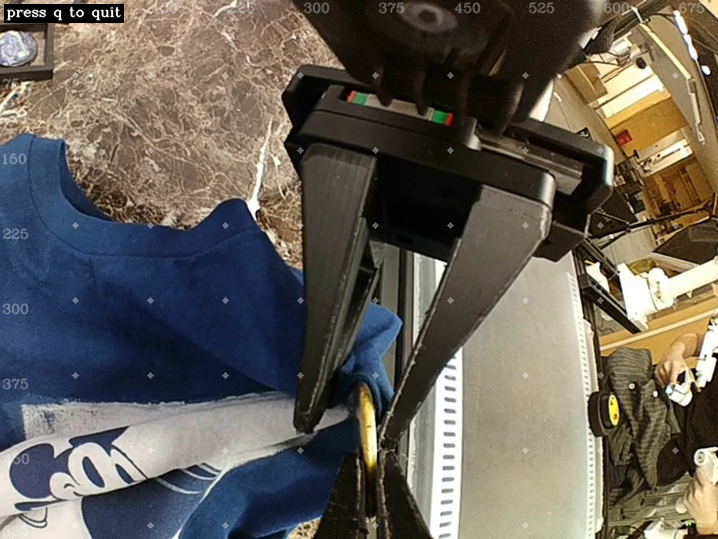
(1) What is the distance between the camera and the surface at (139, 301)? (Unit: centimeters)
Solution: 15.7 cm.
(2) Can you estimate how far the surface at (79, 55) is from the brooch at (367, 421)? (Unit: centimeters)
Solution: 34.3 cm.
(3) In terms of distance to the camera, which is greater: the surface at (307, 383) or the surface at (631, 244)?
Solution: The surface at (631, 244).
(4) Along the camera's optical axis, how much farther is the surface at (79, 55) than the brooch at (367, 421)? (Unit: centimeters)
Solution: 13.3 cm.
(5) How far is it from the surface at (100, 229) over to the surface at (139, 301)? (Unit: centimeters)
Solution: 5.8 cm.
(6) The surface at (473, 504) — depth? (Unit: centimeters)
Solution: 31.7 cm.
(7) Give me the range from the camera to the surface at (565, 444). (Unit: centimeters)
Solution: 45.6 cm.
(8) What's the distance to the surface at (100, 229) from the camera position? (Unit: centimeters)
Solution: 17.9 cm.
